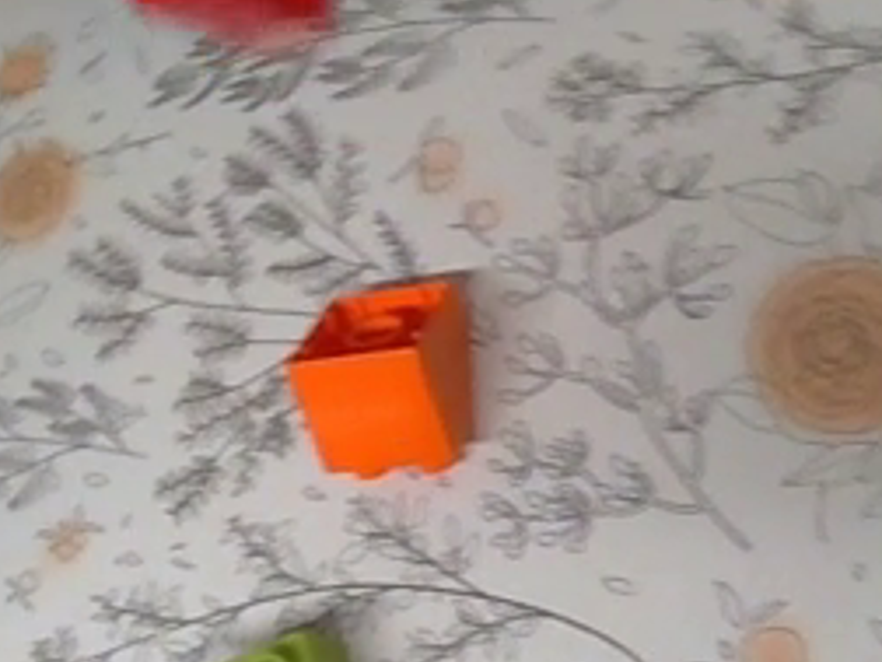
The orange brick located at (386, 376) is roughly 0.04 metres across.
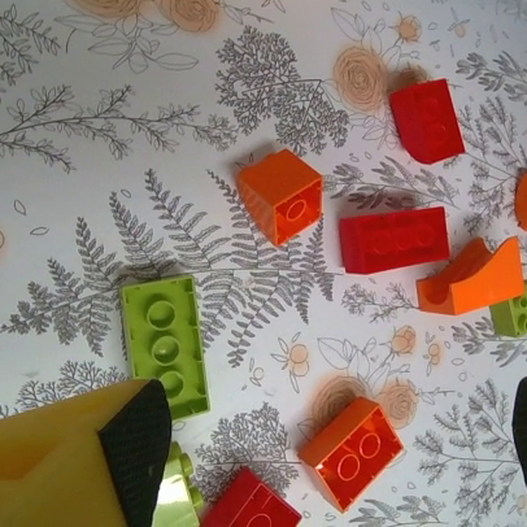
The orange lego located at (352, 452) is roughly 0.05 metres across.
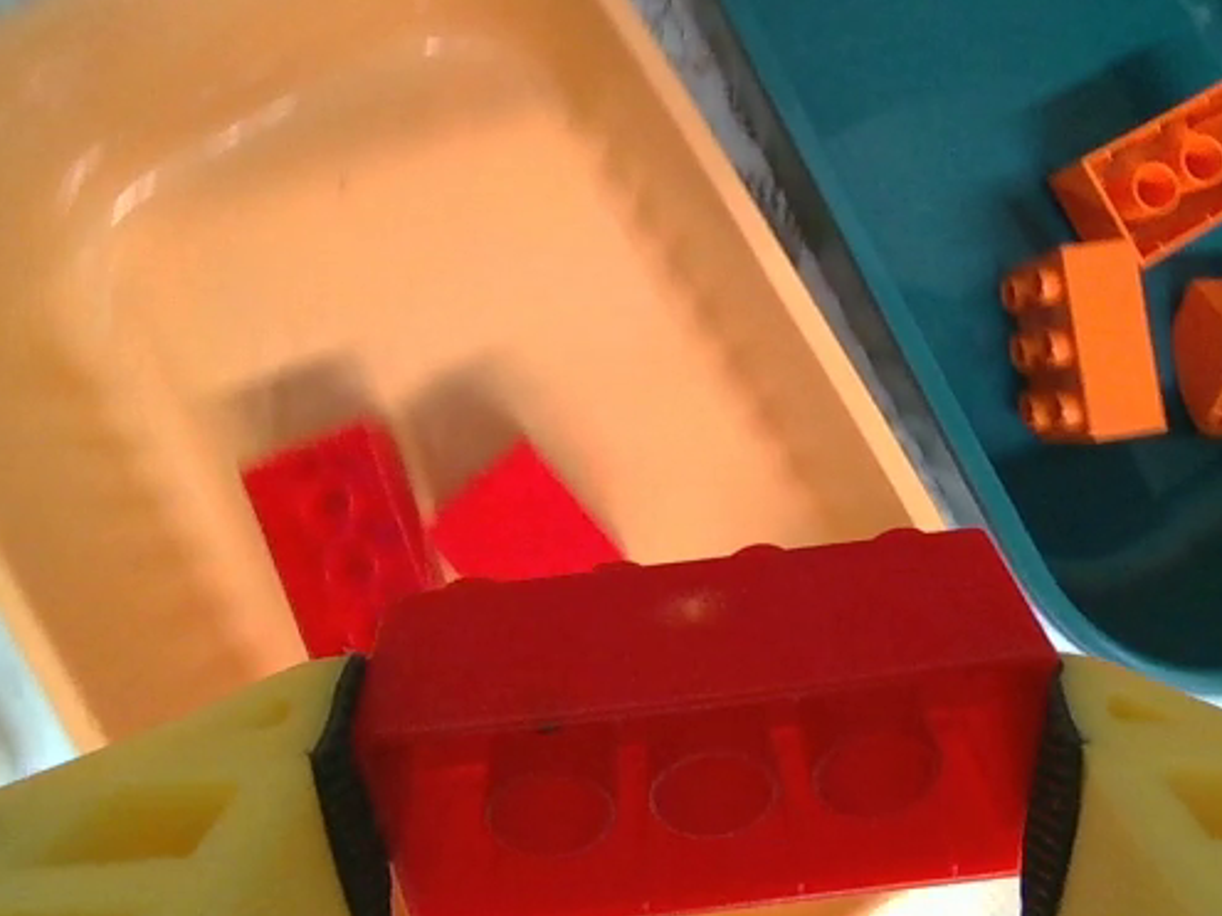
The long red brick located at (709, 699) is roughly 0.03 metres across.
